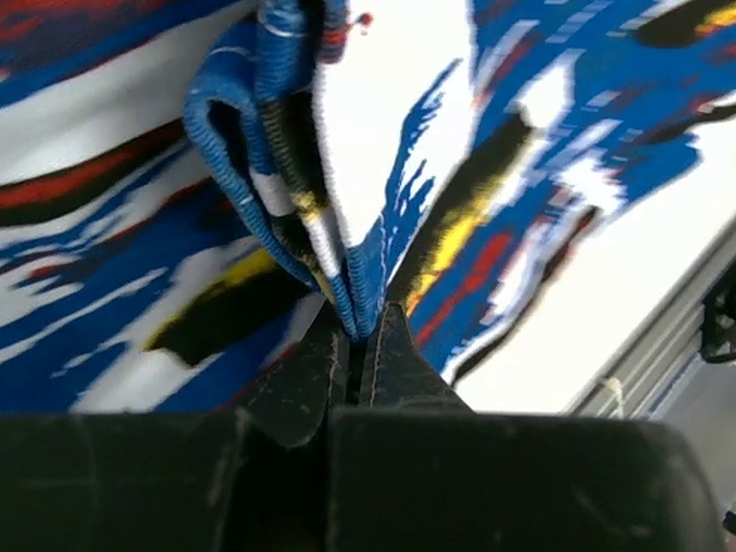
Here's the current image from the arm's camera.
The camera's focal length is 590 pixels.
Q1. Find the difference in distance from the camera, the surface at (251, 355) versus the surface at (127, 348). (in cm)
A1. 2.7 centimetres more distance.

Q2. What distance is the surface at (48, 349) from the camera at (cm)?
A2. Close to 13.7 centimetres.

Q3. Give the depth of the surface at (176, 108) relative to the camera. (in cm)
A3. The camera is 13.3 centimetres from the surface at (176, 108).

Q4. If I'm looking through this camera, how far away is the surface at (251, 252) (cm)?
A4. Maybe 16.4 centimetres.

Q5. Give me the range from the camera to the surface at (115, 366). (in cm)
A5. It's roughly 15.0 centimetres from the lens.

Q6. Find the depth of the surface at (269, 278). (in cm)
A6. About 17.1 centimetres.

